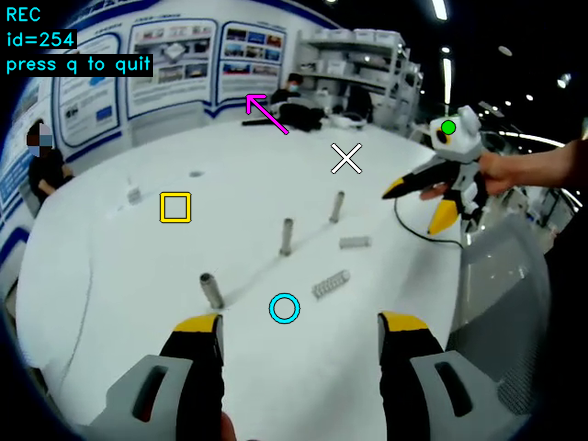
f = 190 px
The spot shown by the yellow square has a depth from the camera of 323 mm.
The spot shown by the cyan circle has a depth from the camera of 209 mm.
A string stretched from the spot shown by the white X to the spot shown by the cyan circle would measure 557 mm.
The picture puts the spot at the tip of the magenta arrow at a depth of 2007 mm.
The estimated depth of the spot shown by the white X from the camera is 624 mm.
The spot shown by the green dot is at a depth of 181 mm.
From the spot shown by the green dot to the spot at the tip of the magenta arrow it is 2483 mm.
